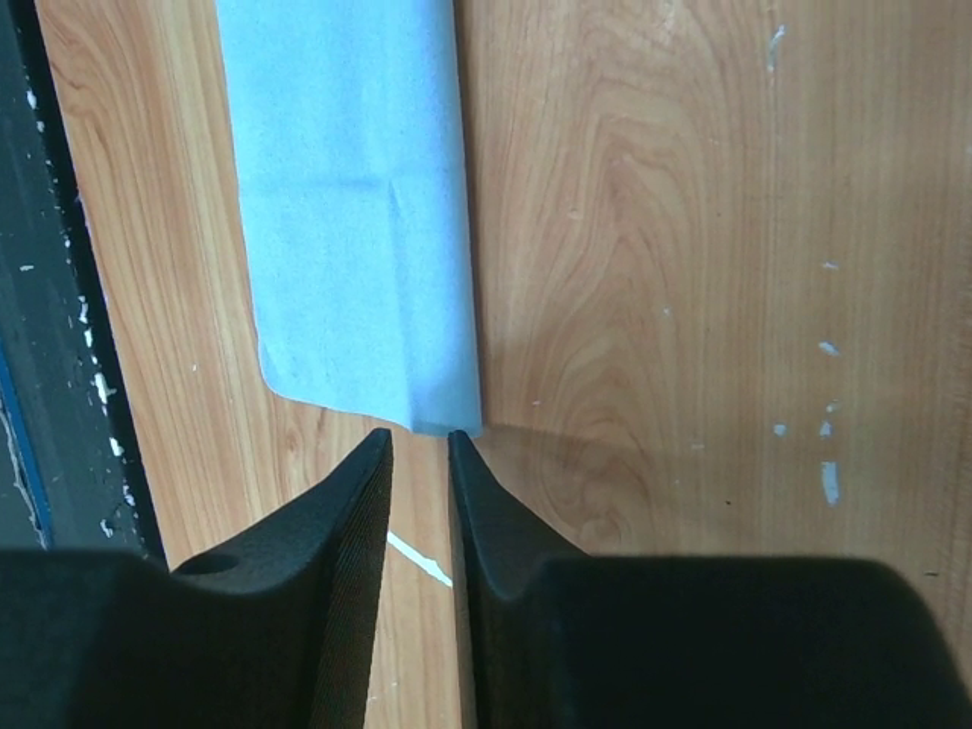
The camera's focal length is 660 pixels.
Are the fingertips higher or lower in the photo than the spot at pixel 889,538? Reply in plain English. In the photo, the fingertips appear higher than the spot at pixel 889,538.
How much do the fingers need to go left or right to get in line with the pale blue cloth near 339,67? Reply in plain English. I'd say 0.018 meters left.
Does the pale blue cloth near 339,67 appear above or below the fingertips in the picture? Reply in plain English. The pale blue cloth near 339,67 appears above the fingertips in the picture.
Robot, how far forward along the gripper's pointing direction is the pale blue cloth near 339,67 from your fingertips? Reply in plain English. The pale blue cloth near 339,67: 0.065 meters.
